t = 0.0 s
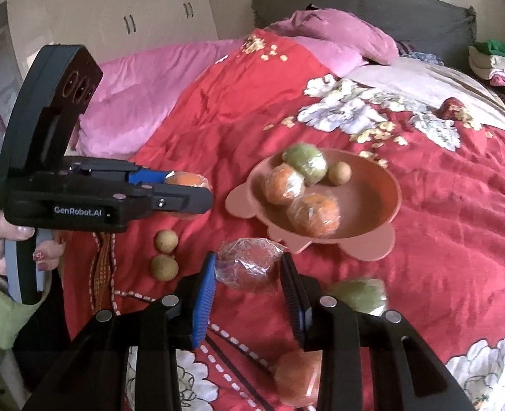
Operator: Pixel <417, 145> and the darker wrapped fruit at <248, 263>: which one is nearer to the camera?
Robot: darker wrapped fruit at <248, 263>
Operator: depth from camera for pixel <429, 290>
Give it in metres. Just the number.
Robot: 0.115
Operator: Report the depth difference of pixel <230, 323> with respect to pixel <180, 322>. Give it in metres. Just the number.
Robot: 0.081
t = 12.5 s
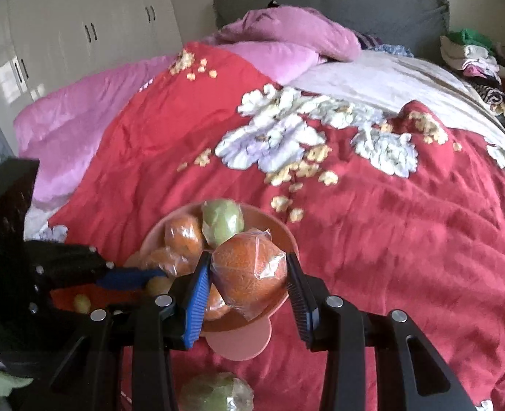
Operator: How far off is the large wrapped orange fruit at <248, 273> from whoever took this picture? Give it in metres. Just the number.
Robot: 0.093
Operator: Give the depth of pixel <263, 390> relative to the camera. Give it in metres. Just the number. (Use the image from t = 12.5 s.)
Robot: 0.114
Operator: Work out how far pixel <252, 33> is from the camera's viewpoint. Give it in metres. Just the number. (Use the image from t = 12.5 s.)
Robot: 0.631
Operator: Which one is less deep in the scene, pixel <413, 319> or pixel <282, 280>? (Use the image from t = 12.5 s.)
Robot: pixel <282, 280>
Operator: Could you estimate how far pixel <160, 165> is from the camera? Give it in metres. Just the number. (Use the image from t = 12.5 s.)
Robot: 0.320
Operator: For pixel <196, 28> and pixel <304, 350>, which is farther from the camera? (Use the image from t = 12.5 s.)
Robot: pixel <196, 28>
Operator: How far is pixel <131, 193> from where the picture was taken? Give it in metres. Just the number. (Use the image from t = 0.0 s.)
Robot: 0.108
